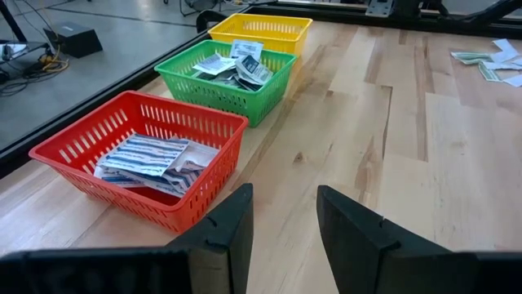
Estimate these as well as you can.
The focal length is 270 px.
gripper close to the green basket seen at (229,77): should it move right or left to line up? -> left
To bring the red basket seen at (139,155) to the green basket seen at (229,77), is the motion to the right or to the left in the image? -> right
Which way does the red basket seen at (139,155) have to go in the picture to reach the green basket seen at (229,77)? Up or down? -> up
